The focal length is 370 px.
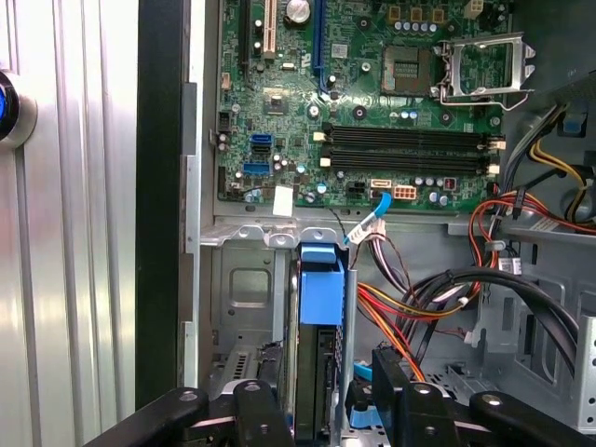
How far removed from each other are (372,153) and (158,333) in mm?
224

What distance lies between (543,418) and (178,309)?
139mm

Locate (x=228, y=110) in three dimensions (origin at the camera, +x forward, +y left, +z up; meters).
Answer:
(0.313, 0.059, 0.100)

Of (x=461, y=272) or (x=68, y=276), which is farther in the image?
(x=68, y=276)

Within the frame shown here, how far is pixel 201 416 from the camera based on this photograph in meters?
0.098

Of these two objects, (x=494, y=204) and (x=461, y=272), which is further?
(x=494, y=204)

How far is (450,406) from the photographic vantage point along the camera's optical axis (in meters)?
0.107

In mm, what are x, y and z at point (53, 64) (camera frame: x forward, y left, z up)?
(327, 220, 147)

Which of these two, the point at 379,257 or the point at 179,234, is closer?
the point at 179,234

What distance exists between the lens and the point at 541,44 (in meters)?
0.285

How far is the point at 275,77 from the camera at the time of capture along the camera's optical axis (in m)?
0.313

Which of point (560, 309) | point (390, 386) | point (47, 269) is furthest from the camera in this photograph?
point (47, 269)

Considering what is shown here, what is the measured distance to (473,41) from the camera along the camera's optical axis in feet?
0.998

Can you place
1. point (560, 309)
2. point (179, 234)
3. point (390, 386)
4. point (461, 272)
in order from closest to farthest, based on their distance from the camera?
point (390, 386) < point (179, 234) < point (560, 309) < point (461, 272)

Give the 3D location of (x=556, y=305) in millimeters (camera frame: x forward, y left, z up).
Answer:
(228, -162, -49)

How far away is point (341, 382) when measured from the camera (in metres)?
0.194

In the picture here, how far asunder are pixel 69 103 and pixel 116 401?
279 millimetres

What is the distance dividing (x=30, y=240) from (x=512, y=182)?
0.435 metres

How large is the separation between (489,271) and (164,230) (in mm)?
227

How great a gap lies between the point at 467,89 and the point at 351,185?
0.131 m

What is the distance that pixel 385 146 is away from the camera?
0.315m

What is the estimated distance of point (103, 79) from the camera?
1.078 ft

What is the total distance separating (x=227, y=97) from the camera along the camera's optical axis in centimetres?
31.2
